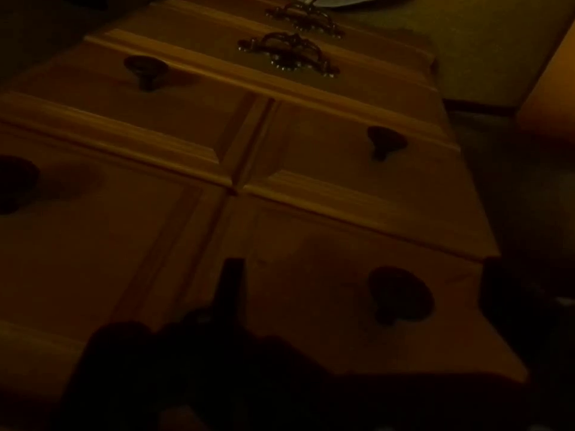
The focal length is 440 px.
Q: What depth would a depth sensor at the camera report for the point at x=422, y=161? Round it.
A: 36 cm
Q: Is the point at x=474, y=258 or is the point at x=126, y=45 the farther one from the camera?
A: the point at x=126, y=45
Q: Depth to the point at x=279, y=240, please. Round it.
A: 24 cm
Q: Could you estimate how far the point at x=164, y=157 is from the camera? Round it.
A: 27 cm
Q: Depth estimate for the point at x=308, y=168, please. Round it.
A: 31 cm
Q: distance camera the point at x=152, y=142
Round it.
A: 28 cm
